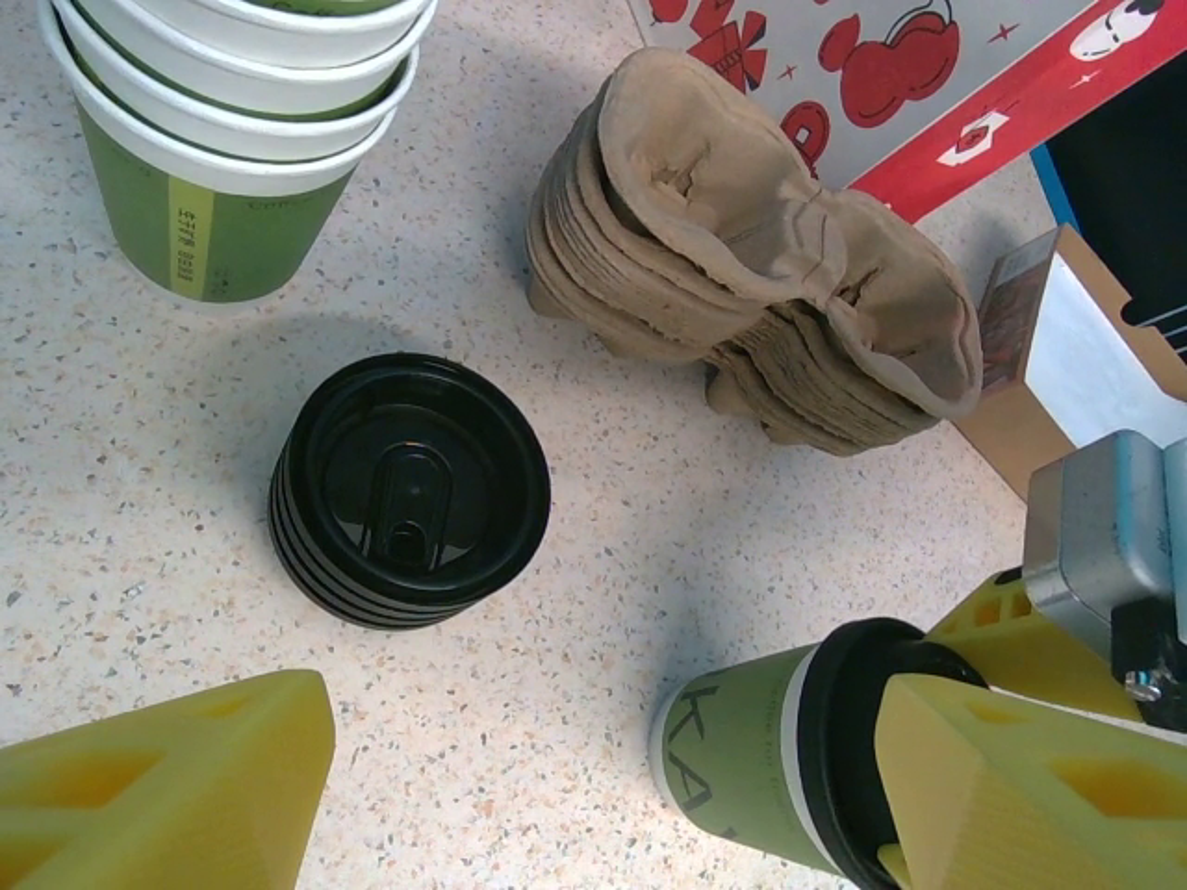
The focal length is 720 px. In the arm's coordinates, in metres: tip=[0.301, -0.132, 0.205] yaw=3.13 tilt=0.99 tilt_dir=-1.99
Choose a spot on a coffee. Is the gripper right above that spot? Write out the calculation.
Coffee: at (770, 751)
Spot straight below the gripper: (315, 733)
Error right in the picture ≈ 0.125 m
Error up in the picture ≈ -0.005 m
Picture right, in the arm's axes = (cos(yaw), sin(yaw)) = (cos(3.13), sin(3.13)) = (-1.000, 0.012)
Picture up, in the arm's axes = (-sin(yaw), cos(yaw)) = (-0.012, -1.000)
Move = error right · picture right + error up · picture up = 0.125 · (-1.000, 0.012) + (-0.005) · (-0.012, -1.000) = (-0.125, 0.007) m
Target = tip + move = (0.301, -0.132) + (-0.125, 0.007) = (0.176, -0.125) m
Distance to move = √((-0.125)² + 0.007²) = 0.125 m
Lined up (within 0.02 m)? 0.125 ≥ 0.02, so no
